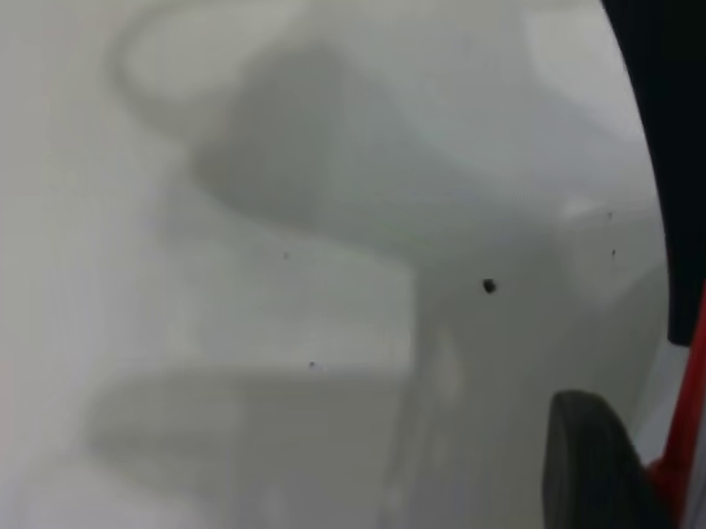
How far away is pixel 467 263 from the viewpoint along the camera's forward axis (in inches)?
10.13

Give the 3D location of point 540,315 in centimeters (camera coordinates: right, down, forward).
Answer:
(6.1, 1.7, 25.6)

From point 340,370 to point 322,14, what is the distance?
122 millimetres

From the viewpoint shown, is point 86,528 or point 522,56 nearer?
point 86,528

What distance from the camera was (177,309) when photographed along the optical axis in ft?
0.788

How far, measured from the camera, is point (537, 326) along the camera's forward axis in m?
0.255

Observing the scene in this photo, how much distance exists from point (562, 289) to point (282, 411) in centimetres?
9.9

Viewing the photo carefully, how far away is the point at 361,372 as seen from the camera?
243 millimetres

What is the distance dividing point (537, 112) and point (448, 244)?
0.197 feet

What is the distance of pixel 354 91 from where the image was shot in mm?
268

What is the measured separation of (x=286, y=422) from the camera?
23.7 cm

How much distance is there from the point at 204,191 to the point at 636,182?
147 millimetres

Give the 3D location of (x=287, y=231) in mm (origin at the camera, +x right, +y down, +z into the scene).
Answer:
(-21, -10, 250)

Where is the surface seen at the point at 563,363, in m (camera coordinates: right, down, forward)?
(0.068, 0.032, 0.254)

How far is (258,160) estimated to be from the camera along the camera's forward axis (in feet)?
0.840

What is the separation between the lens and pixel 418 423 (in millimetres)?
242

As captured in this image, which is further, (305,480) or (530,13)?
(530,13)

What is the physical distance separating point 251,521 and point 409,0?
180mm

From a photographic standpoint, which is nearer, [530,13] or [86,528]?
[86,528]

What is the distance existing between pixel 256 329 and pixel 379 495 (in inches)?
2.43

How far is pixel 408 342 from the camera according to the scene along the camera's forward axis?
0.812ft
